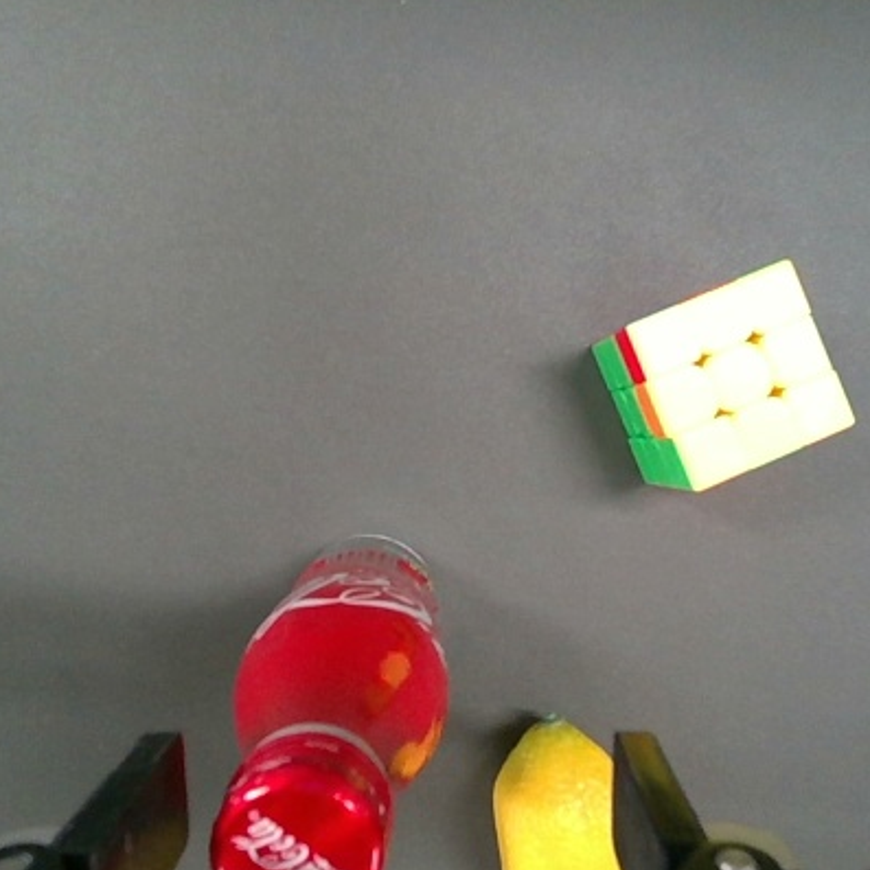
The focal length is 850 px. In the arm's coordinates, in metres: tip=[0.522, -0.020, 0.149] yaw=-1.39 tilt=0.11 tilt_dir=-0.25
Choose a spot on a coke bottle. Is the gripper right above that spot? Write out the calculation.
Coke bottle: pixel (334, 739)
Going straight down, the gripper lands at: (389, 757)
Offset right in the image ≈ -0.009 m
Offset up in the image ≈ 0.009 m
Image right, in the arm's axes = (cos(yaw), sin(yaw)) = (cos(-1.39), sin(-1.39)) = (0.180, -0.984)
Image up, in the arm's axes = (-sin(yaw), cos(yaw)) = (0.984, 0.180)
Move = offset right × image right + offset up × image up = -0.009 × (0.180, -0.984) + 0.009 × (0.984, 0.180) = (0.007, 0.010) m
New position = tip + move = (0.522, -0.020) + (0.007, 0.010) = (0.529, -0.010) m
Length of the move = √(0.007² + 0.010²) = 0.012 m
Lined up (within 0.02 m)? 0.012 < 0.02, so yes
